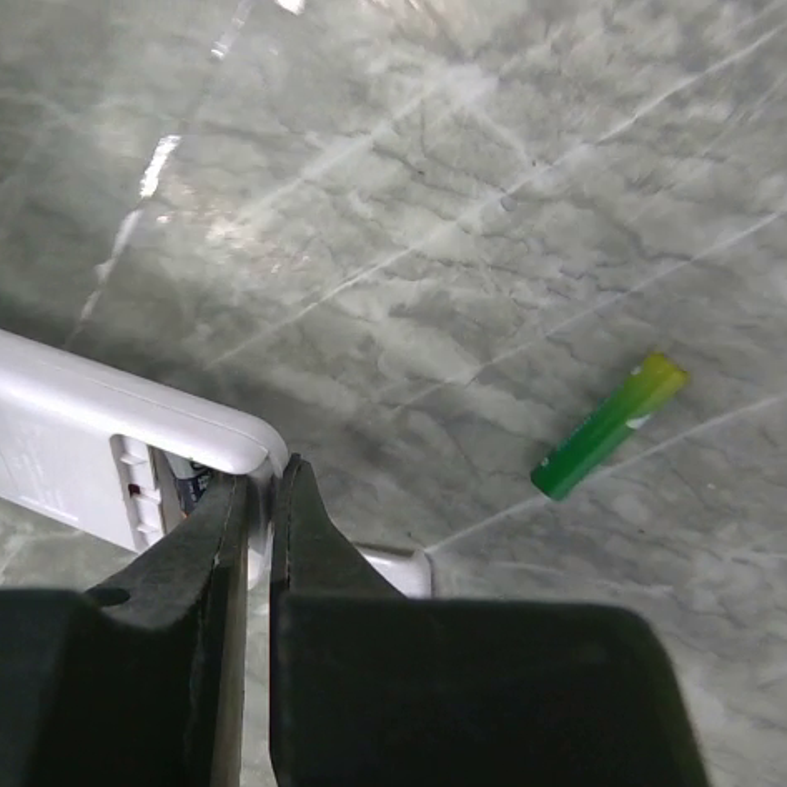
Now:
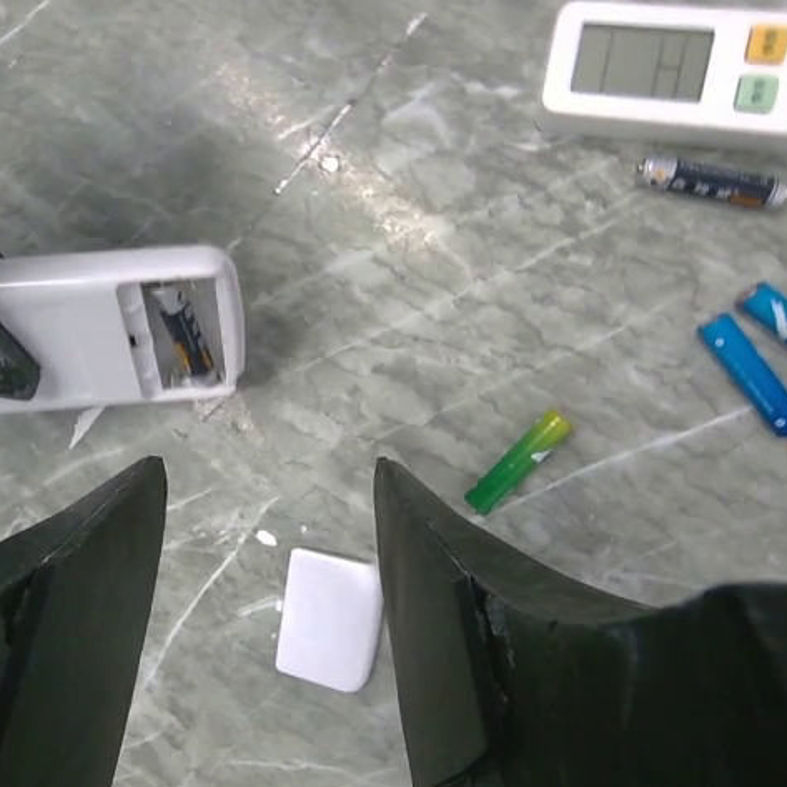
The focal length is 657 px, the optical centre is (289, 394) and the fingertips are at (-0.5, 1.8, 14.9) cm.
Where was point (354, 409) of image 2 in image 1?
[370, 367]
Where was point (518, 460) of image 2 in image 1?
[606, 426]
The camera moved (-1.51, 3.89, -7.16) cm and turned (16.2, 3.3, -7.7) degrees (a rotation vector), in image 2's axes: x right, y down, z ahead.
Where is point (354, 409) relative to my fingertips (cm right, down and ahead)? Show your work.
Same point in image 1: (370, 367)
Lens distortion: small
With the camera's turn undone = (370, 367) rotated by (-16.2, -3.3, 7.7) degrees = (324, 564)
Disparity in y = 564 − 409 = 155 px
Pixels from centre = 564 − 394 = 170 px
Depth = (focal length × move down − pixels from centre × move ahead) ÷ disparity = (657 × 3.89 − 170 × (-7.16)) ÷ 155 = (2555.73 − (-1217.2)) ÷ 155 = 3772.93 ÷ 155 = 24.3 cm
Right of the camera = (x − centre x) × depth ÷ focal length = (354 − 289) × 24.3 ÷ 657 = 2.4 cm
Down from the camera = (y − centre y) × depth ÷ focal length = (409 − 394) × 24.3 ÷ 657 = 0.6 cm
From the fingertips = (right, down, depth) − fingertips = (2.4, 0.6, 24.3) − (-0.5, 1.8, 14.9) = (2.9, -1.2, 9.4) cm
Would the fingertips close on that exact spot? no
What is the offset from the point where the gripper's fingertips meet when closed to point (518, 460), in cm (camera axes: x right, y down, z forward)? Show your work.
Same point in image 1: (606, 426)
Lens distortion: small
With the camera's turn undone = (606, 426) rotated by (-16.2, -3.3, 7.7) degrees = (559, 659)
Disparity in y = 659 − 460 = 199 px
Pixels from centre = 659 − 394 = 265 px
Depth = (focal length × move down − pixels from centre × move ahead) ÷ disparity = (657 × 3.89 − 265 × (-7.16)) ÷ 199 = (2555.73 − (-1897.4)) ÷ 199 = 4453.13 ÷ 199 = 22.4 cm
Right of the camera = (x − centre x) × depth ÷ focal length = (518 − 289) × 22.4 ÷ 657 = 7.8 cm
Down from the camera = (y − centre y) × depth ÷ focal length = (460 − 394) × 22.4 ÷ 657 = 2.3 cm
From the fingertips = (right, down, depth) − fingertips = (7.8, 2.3, 22.4) − (-0.5, 1.8, 14.9) = (8.3, 0.5, 7.5) cm
Would the fingertips close on that exact spot? no
